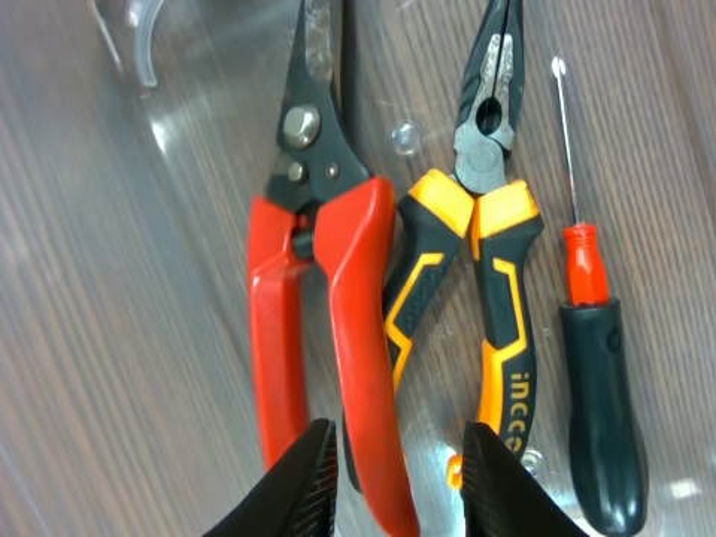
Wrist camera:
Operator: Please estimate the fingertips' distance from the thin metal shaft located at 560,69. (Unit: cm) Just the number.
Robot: 11.7
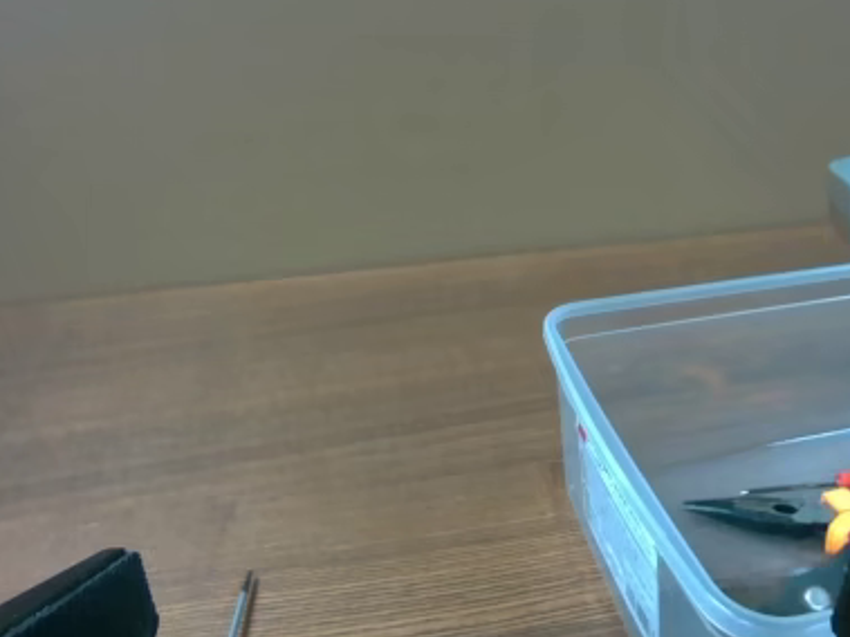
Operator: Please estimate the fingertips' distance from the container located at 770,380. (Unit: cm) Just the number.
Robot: 31.0
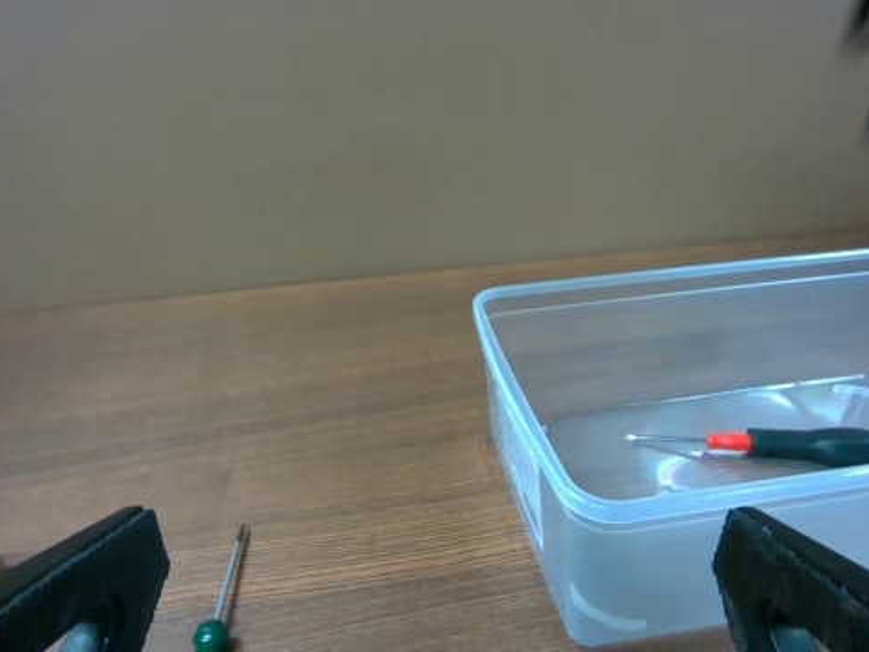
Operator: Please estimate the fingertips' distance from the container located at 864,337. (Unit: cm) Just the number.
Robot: 41.3
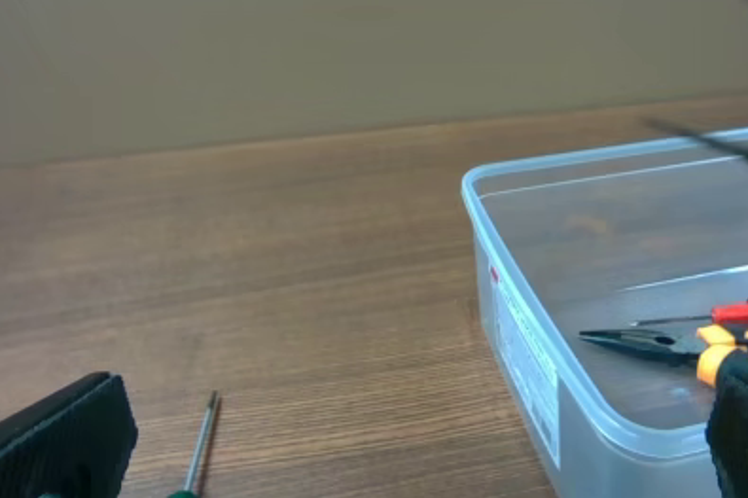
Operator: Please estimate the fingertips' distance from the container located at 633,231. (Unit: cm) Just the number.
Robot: 30.2
